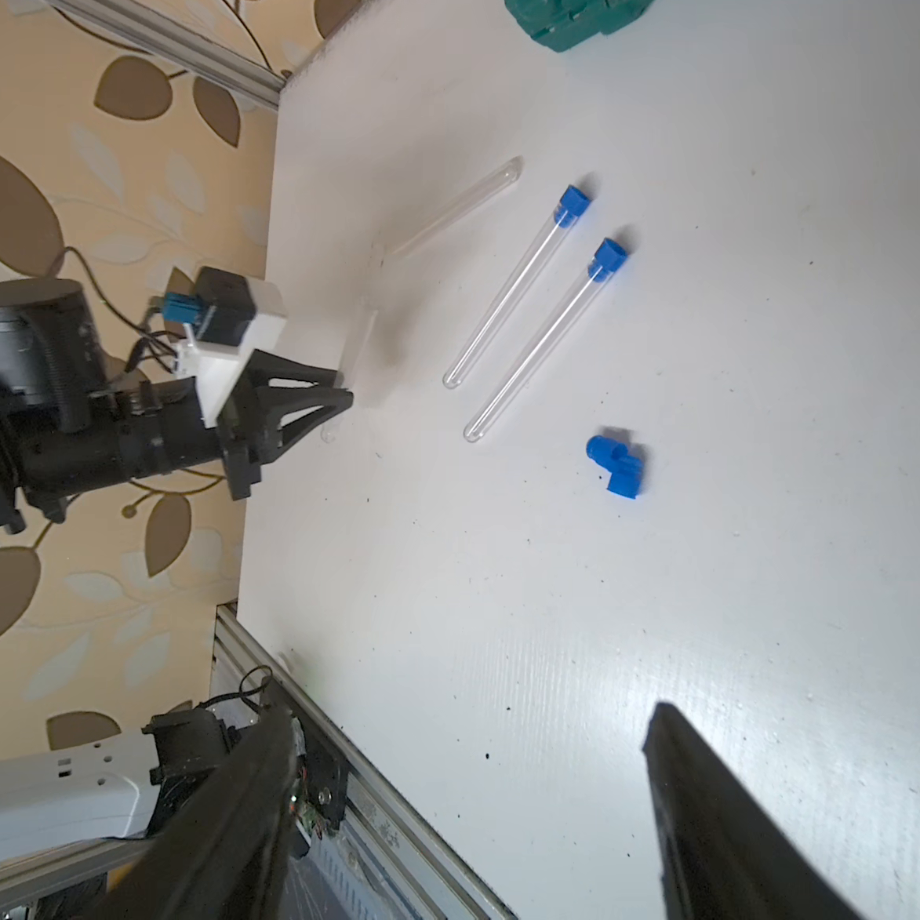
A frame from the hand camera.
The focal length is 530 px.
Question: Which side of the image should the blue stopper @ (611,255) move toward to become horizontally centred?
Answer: Left.

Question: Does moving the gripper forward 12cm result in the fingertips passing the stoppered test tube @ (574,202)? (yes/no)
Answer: No.

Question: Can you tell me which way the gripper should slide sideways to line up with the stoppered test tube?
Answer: Right.

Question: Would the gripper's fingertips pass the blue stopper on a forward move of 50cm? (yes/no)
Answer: Yes.

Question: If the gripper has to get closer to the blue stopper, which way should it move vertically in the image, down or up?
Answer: Up.

